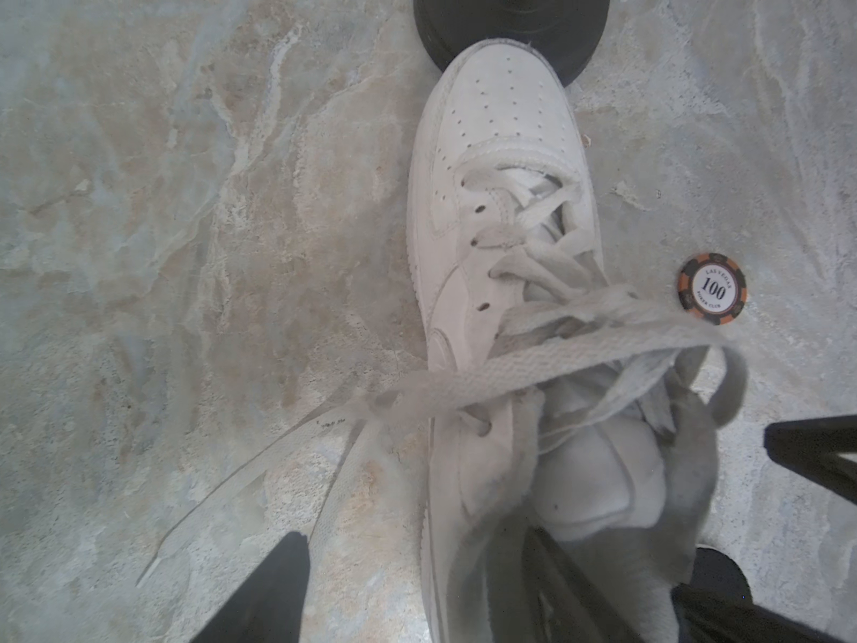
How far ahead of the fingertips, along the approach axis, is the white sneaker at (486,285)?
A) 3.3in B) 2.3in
B
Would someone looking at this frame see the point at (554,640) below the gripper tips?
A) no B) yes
B
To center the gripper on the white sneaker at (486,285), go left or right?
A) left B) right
B
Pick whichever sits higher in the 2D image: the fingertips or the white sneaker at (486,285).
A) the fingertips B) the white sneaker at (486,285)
B
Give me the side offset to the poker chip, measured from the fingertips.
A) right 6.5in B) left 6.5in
A
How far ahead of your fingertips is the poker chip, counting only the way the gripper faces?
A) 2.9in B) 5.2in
B
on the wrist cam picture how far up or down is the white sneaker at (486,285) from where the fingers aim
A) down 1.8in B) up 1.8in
B
